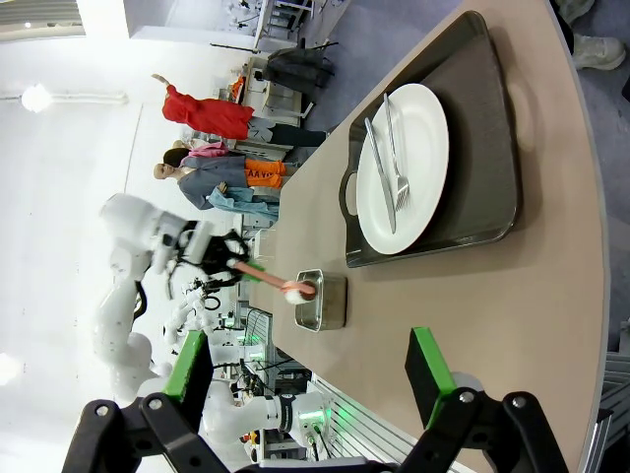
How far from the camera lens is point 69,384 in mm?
3860

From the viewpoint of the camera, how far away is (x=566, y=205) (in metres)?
0.263

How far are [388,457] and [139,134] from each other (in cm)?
492.2

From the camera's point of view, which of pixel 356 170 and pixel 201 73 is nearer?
pixel 356 170

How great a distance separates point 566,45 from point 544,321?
0.272m

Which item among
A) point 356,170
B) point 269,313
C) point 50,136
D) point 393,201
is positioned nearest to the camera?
point 393,201

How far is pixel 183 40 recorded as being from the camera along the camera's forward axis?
12.807 ft

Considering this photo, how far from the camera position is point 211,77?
453.4 centimetres

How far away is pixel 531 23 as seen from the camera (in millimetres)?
288

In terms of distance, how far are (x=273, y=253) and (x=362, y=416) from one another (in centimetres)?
143.6

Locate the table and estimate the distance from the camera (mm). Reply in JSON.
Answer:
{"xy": [512, 324], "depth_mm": 314}

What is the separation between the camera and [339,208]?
2.575 feet

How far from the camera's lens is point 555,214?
0.274 meters

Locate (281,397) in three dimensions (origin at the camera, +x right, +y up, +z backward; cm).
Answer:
(-11.5, -50.6, -109.6)

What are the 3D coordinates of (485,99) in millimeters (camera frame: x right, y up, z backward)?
(197, 167, -359)

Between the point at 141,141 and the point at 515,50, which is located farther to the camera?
the point at 141,141

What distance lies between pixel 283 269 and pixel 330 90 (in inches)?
124.22

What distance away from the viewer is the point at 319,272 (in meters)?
0.703
